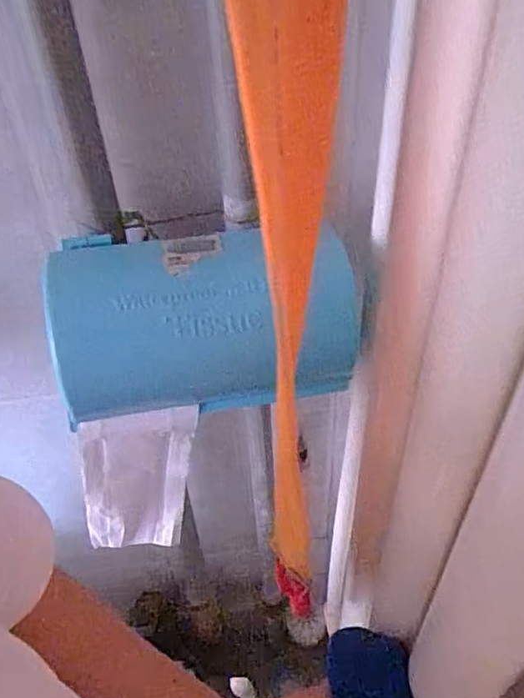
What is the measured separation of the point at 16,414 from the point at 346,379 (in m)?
0.419

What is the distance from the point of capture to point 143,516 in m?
0.536

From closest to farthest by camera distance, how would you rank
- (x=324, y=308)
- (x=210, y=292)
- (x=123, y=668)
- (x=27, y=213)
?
1. (x=123, y=668)
2. (x=210, y=292)
3. (x=324, y=308)
4. (x=27, y=213)

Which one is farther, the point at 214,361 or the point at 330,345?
the point at 330,345

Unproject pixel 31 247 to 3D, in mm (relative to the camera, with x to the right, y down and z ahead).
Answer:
(-229, -100, 540)

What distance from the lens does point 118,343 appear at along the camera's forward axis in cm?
42.7

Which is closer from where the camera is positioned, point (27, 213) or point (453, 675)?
point (453, 675)

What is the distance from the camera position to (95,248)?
1.482 ft

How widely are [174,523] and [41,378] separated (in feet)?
0.797

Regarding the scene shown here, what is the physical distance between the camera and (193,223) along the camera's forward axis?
1.678 ft

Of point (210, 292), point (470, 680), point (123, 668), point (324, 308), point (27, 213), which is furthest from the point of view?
point (27, 213)

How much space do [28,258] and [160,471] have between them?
252 millimetres

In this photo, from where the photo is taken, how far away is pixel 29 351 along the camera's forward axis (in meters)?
0.615

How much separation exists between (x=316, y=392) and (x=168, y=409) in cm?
13.4

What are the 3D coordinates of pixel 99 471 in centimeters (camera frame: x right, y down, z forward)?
(-15.1, 11.4, 49.5)

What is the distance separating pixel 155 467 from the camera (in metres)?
0.505

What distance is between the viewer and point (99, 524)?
52.9 cm

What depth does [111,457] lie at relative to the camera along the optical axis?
484 mm

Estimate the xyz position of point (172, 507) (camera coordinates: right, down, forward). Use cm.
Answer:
(-9.2, 16.2, 54.1)

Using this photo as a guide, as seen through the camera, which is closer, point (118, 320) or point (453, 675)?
point (453, 675)

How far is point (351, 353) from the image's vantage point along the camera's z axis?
473 millimetres

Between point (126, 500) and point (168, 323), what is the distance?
0.684ft

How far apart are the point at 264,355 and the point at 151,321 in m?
0.090
